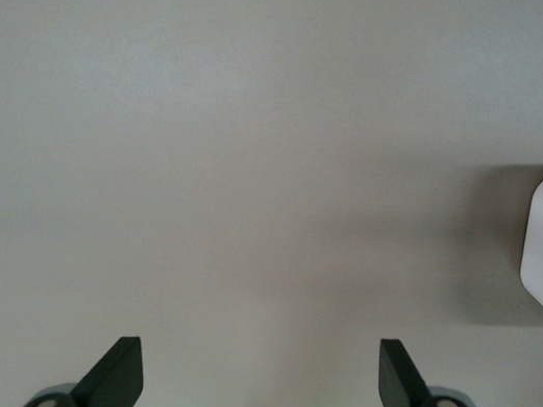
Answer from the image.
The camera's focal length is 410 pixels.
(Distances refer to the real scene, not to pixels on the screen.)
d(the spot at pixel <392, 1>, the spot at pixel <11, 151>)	0.591 m.
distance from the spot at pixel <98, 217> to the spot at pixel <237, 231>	0.217 m.
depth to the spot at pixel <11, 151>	0.619 m.
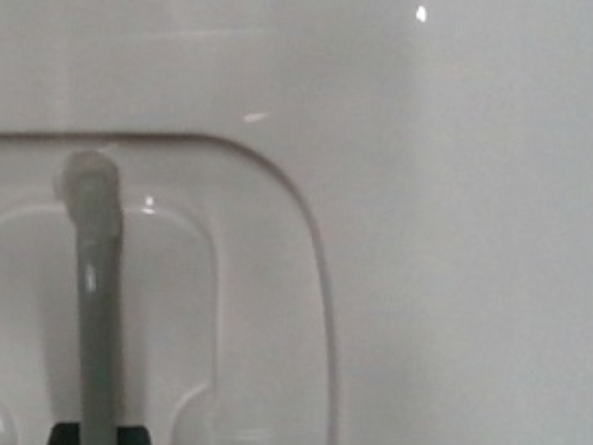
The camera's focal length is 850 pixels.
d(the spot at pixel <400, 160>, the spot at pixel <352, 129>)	0.011 m.
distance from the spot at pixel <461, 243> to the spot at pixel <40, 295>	0.082 m.
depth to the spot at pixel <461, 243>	0.171 m.
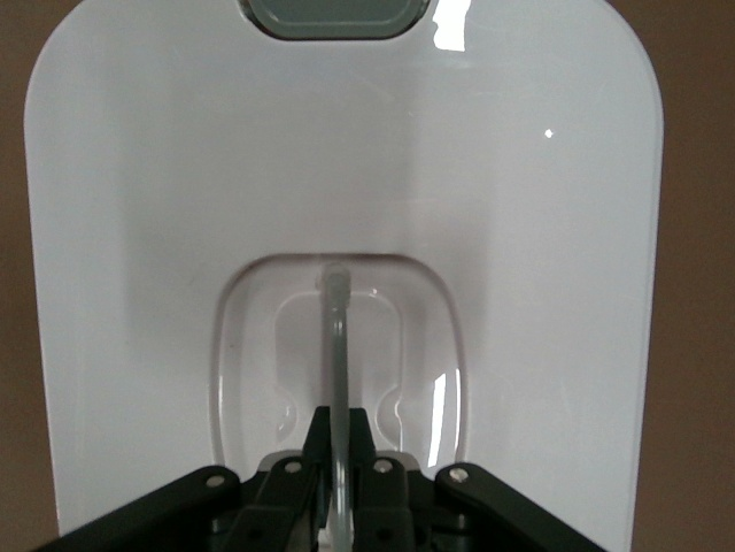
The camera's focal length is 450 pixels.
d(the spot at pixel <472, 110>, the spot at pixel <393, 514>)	0.131 m.
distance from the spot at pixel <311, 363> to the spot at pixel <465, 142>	0.100 m.
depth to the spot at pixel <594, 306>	0.169 m.
